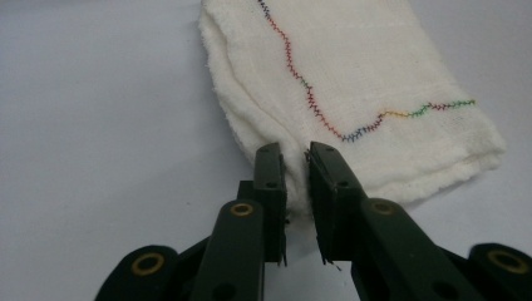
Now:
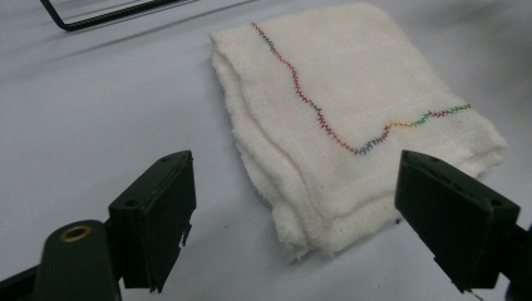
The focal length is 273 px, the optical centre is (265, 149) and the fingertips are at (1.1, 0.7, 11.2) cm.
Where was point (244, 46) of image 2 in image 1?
[236, 8]
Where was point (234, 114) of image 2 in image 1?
[217, 75]
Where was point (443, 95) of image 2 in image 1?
[447, 87]
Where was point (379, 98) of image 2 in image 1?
[377, 82]
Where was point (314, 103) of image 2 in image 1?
[305, 80]
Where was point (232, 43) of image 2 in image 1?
[223, 3]
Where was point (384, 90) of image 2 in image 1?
[384, 75]
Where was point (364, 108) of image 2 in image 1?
[359, 91]
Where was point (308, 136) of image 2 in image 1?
[294, 115]
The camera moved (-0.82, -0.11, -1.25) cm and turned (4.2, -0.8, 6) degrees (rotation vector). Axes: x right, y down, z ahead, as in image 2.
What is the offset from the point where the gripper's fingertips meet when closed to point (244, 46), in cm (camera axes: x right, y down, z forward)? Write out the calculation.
In image 1: (236, 8)
Lens distortion: small
Without the rotation = (236, 8) rotated by (-4.2, 0.8, -6) degrees = (228, 36)
Shift in x = 228 − 244 = -16 px
Pixels from centre = 228 − 265 = -37 px
Depth = (focal length × move right − pixels from centre × move ahead) ÷ shift = (273 × (-0.82) − (-37) × (-1.25)) ÷ (-16) = (-223.86 − 46.25) ÷ (-16) = -270.11 ÷ (-16) = 16.9 cm
Right of the camera = (x − centre x) × depth ÷ focal length = (244 − 265) × 16.9 ÷ 273 = -1.3 cm
Down from the camera = (y − centre y) × depth ÷ focal length = (46 − 149) × 16.9 ÷ 273 = -6.4 cm
From the fingertips = (right, down, depth) − fingertips = (-1.3, -6.4, 16.9) − (1.1, 0.7, 11.2) = (-2.4, -7.1, 5.7) cm
If I closed now, would that point be between the fingertips? no
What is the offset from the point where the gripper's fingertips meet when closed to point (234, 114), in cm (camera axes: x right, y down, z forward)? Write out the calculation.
In image 1: (217, 75)
Lens distortion: small
Without the rotation = (217, 75) rotated by (-4.2, 0.8, -6) degrees = (215, 101)
Shift in x = 215 − 234 = -19 px
Pixels from centre = 215 − 265 = -50 px
Depth = (focal length × move right − pixels from centre × move ahead) ÷ shift = (273 × (-0.82) − (-50) × (-1.25)) ÷ (-19) = (-223.86 − 62.5) ÷ (-19) = -286.36 ÷ (-19) = 15.1 cm
Right of the camera = (x − centre x) × depth ÷ focal length = (234 − 265) × 15.1 ÷ 273 = -1.7 cm
Down from the camera = (y − centre y) × depth ÷ focal length = (114 − 149) × 15.1 ÷ 273 = -1.9 cm
From the fingertips = (right, down, depth) − fingertips = (-1.7, -1.9, 15.1) − (1.1, 0.7, 11.2) = (-2.8, -2.6, 3.9) cm
If I closed now, would that point be between the fingertips? no
